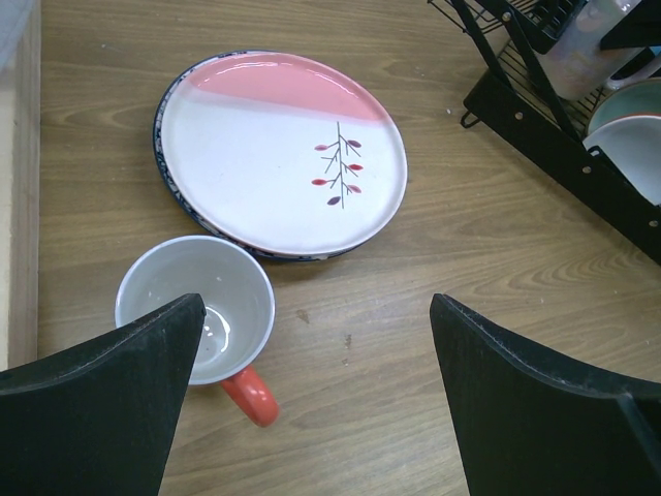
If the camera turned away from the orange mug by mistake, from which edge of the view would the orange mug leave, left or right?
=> left
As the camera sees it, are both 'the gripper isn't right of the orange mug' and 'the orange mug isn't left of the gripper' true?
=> no
